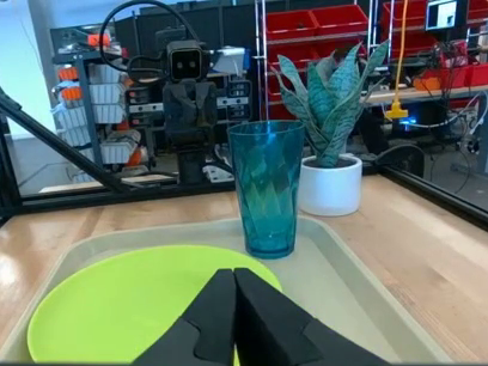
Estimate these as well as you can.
How far left or right of the fingertips is the tray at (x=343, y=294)?
Options: 138 millimetres left | 138 millimetres right
=> 138 millimetres right
fingertips to the tray, forward component along the approach axis only?
Options: 233 millimetres | 160 millimetres
=> 233 millimetres
How much up-down offset separates the tray from the TCP's approach line in the tool frame?
Options: 150 millimetres down | 150 millimetres up
=> 150 millimetres down
